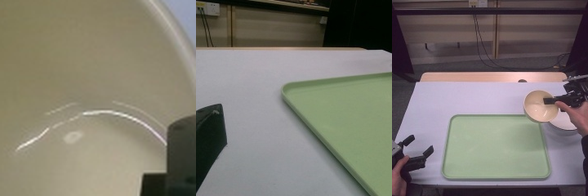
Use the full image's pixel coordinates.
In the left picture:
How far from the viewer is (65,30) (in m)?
0.117

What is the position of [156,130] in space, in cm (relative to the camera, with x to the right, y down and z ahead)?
(1.8, 1.0, 12.6)

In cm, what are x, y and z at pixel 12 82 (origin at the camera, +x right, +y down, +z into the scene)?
(-2.6, -0.5, 14.1)

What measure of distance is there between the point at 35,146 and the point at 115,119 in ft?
0.104

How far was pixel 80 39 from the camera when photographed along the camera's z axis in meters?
0.116

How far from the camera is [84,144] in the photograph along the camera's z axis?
0.461 feet

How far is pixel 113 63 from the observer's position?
0.383 feet

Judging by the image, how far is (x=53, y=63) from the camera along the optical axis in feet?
0.430

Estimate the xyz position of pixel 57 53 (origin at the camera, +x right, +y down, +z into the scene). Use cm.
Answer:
(-1.1, -1.3, 12.7)

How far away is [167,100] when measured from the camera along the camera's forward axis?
11.0 centimetres

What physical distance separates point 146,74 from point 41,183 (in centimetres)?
5.8

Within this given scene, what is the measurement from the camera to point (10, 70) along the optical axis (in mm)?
138

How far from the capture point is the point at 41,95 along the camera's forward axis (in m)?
0.144

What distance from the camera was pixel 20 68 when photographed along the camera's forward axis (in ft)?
0.449
